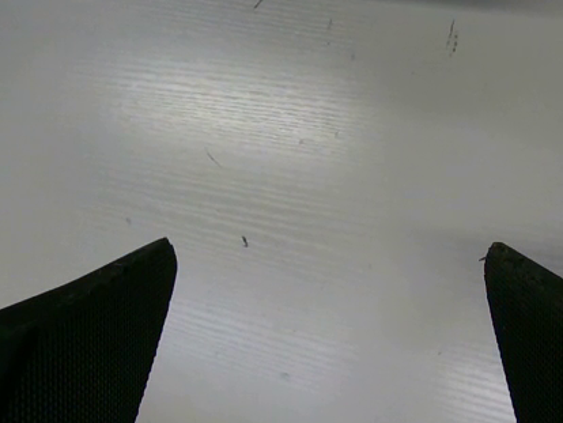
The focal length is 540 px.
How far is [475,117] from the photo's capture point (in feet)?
0.934

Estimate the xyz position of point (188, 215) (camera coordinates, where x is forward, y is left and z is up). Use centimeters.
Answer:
(34.7, 5.8, -0.2)

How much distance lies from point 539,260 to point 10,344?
0.269 meters

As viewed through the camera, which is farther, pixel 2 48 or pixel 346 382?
pixel 2 48

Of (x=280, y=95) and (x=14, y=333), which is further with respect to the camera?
(x=280, y=95)

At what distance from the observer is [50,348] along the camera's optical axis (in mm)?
96

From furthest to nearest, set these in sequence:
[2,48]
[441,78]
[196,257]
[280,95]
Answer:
[2,48], [196,257], [280,95], [441,78]

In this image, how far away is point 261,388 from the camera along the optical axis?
0.345 metres

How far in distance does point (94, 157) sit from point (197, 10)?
117 mm

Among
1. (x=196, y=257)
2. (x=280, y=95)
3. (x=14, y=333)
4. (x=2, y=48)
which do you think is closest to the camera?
(x=14, y=333)

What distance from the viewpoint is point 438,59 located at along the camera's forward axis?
0.287m

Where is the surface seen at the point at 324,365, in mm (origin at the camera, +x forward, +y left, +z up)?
(330, -27, -94)

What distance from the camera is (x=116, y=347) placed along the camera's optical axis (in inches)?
4.71

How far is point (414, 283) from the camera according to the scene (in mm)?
307

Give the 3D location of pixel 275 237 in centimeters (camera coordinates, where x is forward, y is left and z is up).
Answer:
(33.0, 0.3, -1.6)

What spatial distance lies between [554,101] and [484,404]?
0.177 meters

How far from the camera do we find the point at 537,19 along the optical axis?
268 millimetres

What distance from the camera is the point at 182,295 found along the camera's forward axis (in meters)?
0.355

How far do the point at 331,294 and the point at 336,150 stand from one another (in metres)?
0.087

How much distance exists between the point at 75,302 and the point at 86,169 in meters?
0.280

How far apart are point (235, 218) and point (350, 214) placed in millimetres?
72

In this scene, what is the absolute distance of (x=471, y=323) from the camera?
0.299m
